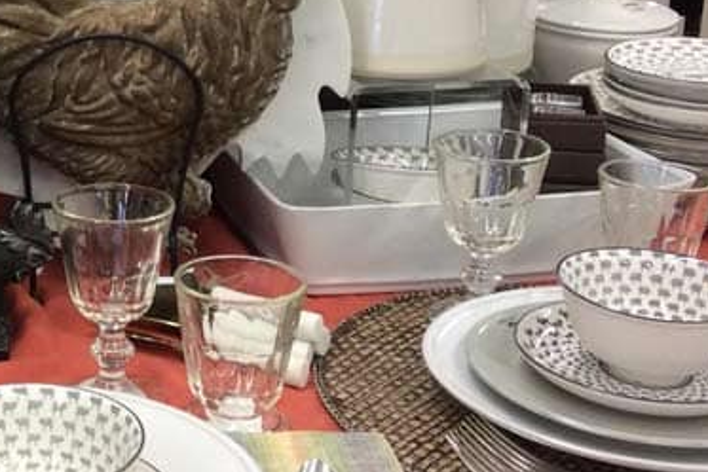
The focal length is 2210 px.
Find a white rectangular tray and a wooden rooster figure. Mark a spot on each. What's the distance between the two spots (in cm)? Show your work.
White rectangular tray: pixel (380, 228), depth ≈ 155.5 cm
Wooden rooster figure: pixel (97, 86), depth ≈ 157.1 cm
Difference across the image ≈ 22.3 cm
Depth difference = 157.1 - 155.5 = 1.6 cm
Distance = √(difference across the image² + depth difference²) = √(22.3² + 1.6²) = 22.4 cm
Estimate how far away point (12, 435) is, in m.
1.24
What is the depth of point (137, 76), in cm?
156.6
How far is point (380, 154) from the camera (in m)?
1.66
